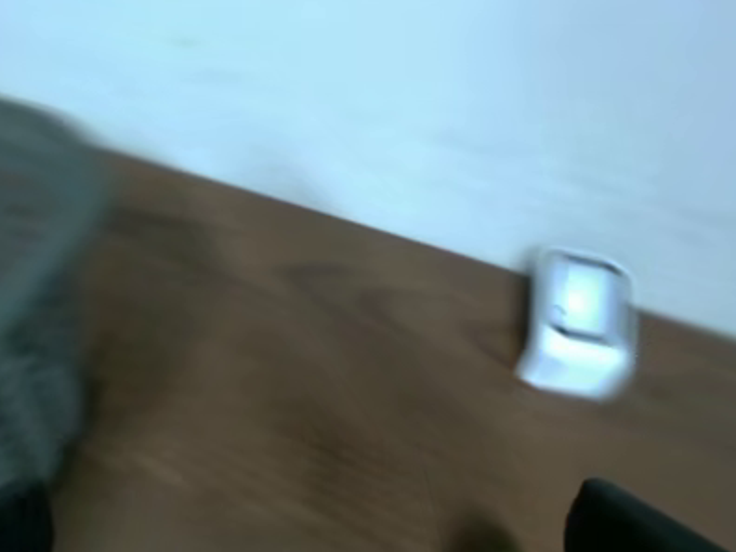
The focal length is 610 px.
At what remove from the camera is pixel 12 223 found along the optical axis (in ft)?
1.208

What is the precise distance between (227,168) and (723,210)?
502 mm

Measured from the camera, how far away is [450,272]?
689mm

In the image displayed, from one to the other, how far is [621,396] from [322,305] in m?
0.316

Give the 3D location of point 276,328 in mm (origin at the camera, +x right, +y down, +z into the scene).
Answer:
(-93, 52, 598)

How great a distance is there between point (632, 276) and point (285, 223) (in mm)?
381

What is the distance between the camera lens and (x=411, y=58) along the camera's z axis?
0.543 metres

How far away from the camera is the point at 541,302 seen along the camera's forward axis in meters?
0.599

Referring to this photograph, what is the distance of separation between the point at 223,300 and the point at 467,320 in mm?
256

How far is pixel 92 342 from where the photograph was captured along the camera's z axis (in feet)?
1.787

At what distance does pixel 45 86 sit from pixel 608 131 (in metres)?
0.590

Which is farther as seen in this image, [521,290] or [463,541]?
[521,290]

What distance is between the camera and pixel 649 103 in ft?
1.745

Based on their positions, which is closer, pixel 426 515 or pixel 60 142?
pixel 60 142

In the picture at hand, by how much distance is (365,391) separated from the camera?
0.575 meters

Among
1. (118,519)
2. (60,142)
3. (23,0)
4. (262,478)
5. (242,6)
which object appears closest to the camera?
(60,142)

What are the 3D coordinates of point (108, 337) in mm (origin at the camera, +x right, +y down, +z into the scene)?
(-247, 58, 551)

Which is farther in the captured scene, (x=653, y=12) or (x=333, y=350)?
(x=333, y=350)

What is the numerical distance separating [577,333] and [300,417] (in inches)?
10.71

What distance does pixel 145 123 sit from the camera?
66.3 cm

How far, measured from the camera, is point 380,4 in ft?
1.691

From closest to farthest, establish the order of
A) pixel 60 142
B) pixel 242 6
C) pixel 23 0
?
pixel 60 142 → pixel 242 6 → pixel 23 0

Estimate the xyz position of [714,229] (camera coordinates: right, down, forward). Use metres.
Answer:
(0.329, -0.044, 0.613)
